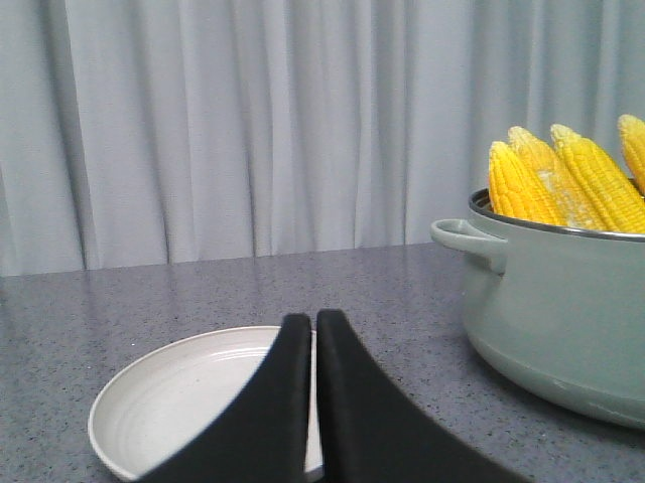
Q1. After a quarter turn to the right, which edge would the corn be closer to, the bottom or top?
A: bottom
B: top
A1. A

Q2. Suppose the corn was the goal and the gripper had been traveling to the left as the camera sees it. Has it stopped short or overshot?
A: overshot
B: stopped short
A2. A

